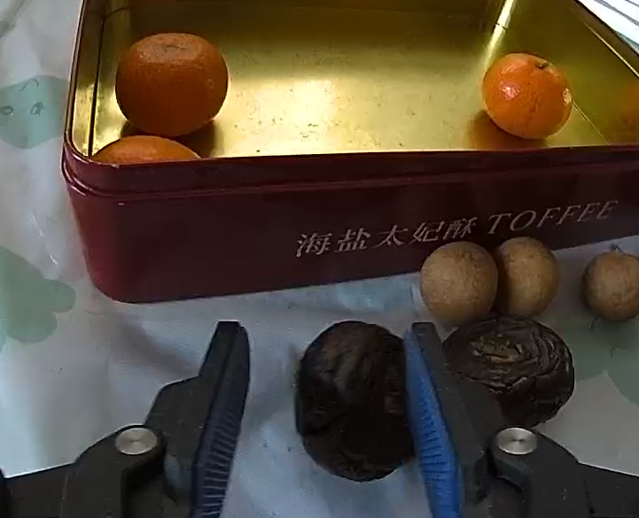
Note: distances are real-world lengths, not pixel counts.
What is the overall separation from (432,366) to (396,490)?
0.151 feet

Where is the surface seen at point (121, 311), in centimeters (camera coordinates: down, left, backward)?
(1.6, 5.6, -14.7)

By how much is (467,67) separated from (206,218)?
0.195 m

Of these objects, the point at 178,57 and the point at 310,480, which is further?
the point at 178,57

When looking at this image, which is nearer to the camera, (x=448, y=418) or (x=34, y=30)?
(x=448, y=418)

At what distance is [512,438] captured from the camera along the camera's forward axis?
0.261 ft

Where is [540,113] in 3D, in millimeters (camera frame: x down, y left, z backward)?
(-60, -95, -214)

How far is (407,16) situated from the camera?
28.7 centimetres

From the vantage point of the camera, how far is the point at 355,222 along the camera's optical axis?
0.472 ft

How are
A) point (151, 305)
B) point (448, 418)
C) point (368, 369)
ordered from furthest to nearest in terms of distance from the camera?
1. point (151, 305)
2. point (368, 369)
3. point (448, 418)

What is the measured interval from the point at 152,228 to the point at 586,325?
5.61 inches

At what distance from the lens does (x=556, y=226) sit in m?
0.177

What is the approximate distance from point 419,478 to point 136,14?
24.0 cm

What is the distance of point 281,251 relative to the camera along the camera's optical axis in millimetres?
145

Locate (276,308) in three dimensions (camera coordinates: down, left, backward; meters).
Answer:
(0.014, 0.012, -0.158)

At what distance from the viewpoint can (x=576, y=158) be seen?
150 mm

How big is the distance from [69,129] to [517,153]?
0.118m

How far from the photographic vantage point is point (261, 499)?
123 mm

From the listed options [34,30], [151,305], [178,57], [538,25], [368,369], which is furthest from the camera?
[538,25]

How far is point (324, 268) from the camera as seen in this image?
0.517 ft

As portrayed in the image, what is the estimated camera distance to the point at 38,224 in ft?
0.521

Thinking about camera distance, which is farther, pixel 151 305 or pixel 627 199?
pixel 627 199
